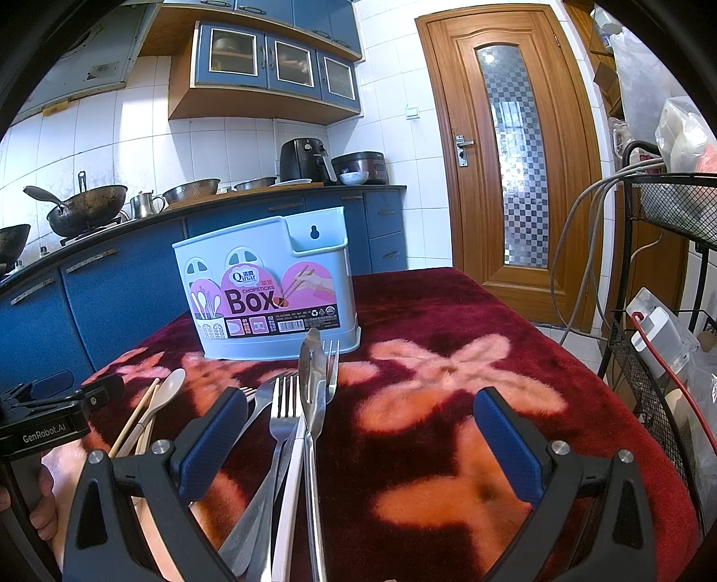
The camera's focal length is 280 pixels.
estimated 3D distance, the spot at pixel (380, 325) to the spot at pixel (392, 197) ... 1.33 meters
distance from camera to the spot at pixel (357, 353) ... 0.27 meters
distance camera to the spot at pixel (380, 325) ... 0.32 meters
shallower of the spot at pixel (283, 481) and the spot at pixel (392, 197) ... the spot at pixel (283, 481)
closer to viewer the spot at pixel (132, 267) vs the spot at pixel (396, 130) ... the spot at pixel (132, 267)
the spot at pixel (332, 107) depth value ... 1.27 meters
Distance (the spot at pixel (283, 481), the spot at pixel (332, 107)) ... 1.71 meters
